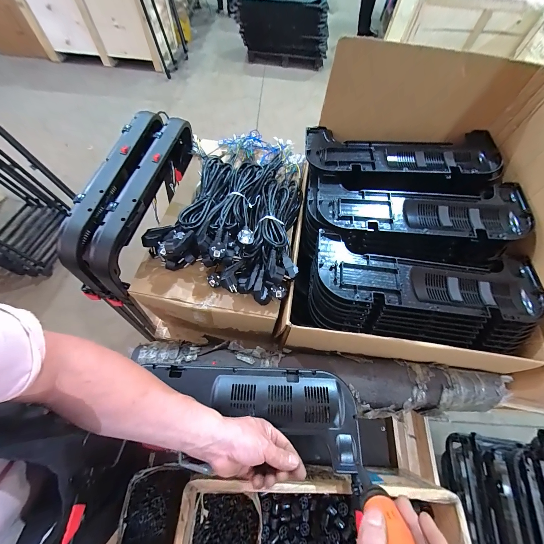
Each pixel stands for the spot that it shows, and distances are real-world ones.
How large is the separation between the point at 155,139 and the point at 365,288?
609 millimetres

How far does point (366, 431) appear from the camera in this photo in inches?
26.43

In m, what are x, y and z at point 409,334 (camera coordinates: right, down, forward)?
(0.295, 0.135, 0.530)

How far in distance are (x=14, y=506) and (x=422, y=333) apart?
65.5 centimetres

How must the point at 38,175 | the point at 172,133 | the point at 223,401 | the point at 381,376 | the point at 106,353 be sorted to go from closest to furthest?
1. the point at 106,353
2. the point at 223,401
3. the point at 381,376
4. the point at 172,133
5. the point at 38,175

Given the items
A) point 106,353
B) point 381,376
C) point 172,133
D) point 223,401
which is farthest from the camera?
point 172,133

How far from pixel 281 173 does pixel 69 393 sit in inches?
26.33

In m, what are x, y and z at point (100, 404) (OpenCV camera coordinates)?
(-0.226, 0.174, 0.325)

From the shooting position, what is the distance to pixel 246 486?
453 millimetres

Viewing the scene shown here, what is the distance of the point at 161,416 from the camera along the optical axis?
13.73 inches

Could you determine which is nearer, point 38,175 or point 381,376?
point 381,376

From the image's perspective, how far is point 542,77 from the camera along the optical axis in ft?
1.757

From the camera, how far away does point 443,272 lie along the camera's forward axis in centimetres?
54.1

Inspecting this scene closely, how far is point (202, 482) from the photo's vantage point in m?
0.459

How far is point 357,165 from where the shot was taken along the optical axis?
1.995 feet

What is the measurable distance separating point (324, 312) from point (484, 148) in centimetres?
59.2

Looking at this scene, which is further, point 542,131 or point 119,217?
point 542,131

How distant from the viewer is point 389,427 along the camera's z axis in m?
0.668

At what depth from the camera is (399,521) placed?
0.866 feet

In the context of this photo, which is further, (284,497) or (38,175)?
(38,175)

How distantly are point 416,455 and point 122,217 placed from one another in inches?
36.82

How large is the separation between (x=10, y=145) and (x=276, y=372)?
6.286 feet

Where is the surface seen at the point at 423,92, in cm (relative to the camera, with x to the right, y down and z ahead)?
(37.6, -44.6, 61.1)
